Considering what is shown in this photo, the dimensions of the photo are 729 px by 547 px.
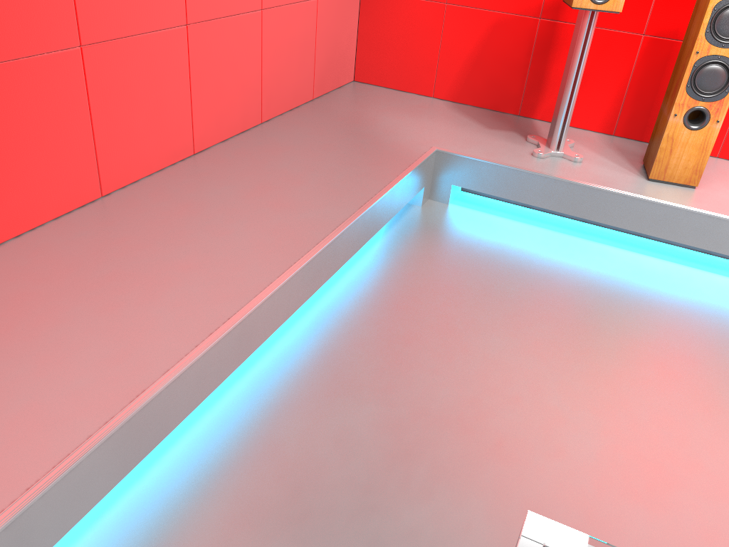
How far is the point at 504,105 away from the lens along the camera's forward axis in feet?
11.3

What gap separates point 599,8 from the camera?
2568mm

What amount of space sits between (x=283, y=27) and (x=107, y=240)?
147 centimetres

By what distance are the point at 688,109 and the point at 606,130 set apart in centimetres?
70

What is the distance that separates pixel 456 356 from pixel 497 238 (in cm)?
87

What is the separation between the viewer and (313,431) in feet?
5.48

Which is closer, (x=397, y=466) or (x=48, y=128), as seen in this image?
(x=397, y=466)

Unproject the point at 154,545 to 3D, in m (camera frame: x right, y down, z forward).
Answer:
(-0.45, 0.58, 1.35)

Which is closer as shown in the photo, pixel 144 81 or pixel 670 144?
pixel 144 81

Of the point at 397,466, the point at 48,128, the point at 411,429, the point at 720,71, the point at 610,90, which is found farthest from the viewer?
the point at 610,90

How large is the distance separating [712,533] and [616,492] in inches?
8.8

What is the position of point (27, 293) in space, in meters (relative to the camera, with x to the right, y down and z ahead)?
(-0.89, 0.05, 1.66)

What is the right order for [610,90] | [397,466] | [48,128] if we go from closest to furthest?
1. [397,466]
2. [48,128]
3. [610,90]

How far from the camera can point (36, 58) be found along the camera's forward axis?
179cm

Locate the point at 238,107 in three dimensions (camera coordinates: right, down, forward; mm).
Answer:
(-549, -723, 2757)

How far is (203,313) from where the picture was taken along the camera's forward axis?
65.1 inches

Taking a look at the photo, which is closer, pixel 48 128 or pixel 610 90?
pixel 48 128

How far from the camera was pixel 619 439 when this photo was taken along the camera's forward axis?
1.74 metres

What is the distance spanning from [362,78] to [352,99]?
360 millimetres

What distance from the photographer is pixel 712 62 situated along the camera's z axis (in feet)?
8.15

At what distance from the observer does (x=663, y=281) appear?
2.52 meters

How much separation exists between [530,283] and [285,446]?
123cm

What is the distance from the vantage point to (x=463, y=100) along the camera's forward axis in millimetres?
3530
